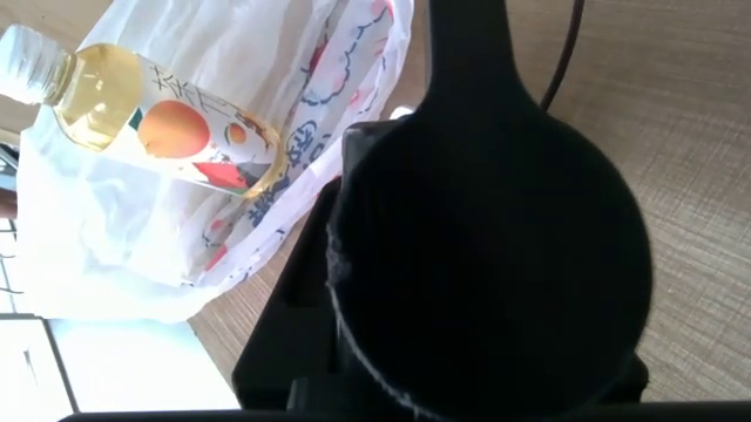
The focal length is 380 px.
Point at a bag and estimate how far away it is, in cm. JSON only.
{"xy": [142, 242], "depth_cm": 35.3}
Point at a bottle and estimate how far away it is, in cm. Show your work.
Position in the image: (136, 115)
Opposite edges: (122, 158), (157, 65)
Span in pixels = √((157 - 122)² + (158 - 65)²) = 99 px
True span ≈ 6.5 cm
Distance = focal length × true span / span in pixels = 380 × 6.5 / 99 = 24.9 cm
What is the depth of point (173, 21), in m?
0.290
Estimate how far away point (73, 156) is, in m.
0.283
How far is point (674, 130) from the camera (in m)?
0.184
